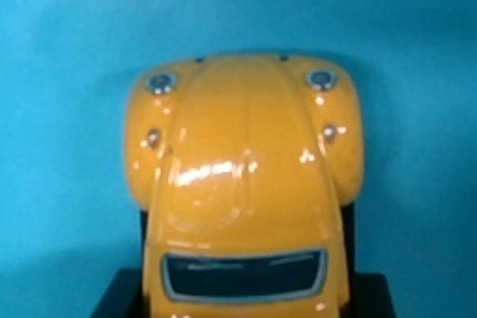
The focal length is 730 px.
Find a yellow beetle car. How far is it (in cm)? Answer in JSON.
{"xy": [242, 144], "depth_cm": 13.6}
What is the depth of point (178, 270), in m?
0.13
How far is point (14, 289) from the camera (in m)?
0.18
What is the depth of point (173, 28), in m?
0.17
